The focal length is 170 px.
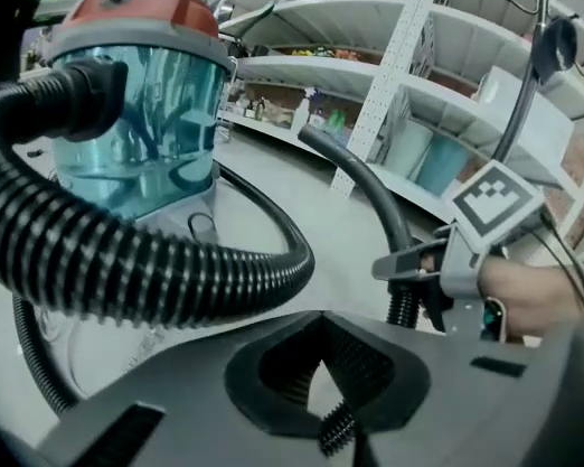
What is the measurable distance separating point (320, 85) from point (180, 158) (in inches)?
55.10

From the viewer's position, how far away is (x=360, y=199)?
0.827 metres

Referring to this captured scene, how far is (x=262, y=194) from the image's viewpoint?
20.00 inches

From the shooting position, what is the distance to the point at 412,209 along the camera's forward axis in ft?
3.293

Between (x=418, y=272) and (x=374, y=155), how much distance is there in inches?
49.61

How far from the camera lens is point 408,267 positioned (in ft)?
0.462

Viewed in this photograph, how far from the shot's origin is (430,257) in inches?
5.13

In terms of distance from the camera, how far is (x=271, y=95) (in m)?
1.549

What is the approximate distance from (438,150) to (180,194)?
996mm

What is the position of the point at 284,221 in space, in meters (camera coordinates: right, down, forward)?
(-0.018, -0.030, 0.420)

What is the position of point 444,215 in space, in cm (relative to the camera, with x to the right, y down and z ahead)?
(61.0, -6.9, 51.6)

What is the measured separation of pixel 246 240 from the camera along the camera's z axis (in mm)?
385

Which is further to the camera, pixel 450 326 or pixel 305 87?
pixel 305 87

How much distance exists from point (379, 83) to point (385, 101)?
8.5cm

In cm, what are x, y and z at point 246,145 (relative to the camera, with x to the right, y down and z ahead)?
(-34.5, -63.9, 115.0)

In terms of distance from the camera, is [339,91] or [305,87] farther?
[305,87]

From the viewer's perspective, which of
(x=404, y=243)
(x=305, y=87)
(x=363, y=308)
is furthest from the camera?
(x=305, y=87)

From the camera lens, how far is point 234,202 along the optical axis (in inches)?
19.60

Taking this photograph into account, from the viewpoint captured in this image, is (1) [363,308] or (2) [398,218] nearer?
(2) [398,218]

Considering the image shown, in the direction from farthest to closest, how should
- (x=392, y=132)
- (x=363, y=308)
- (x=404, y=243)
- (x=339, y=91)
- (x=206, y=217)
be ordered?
(x=339, y=91), (x=392, y=132), (x=363, y=308), (x=206, y=217), (x=404, y=243)

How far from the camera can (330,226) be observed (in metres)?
0.529

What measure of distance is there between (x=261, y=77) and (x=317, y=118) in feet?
3.552

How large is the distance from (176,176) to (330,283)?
0.337 m
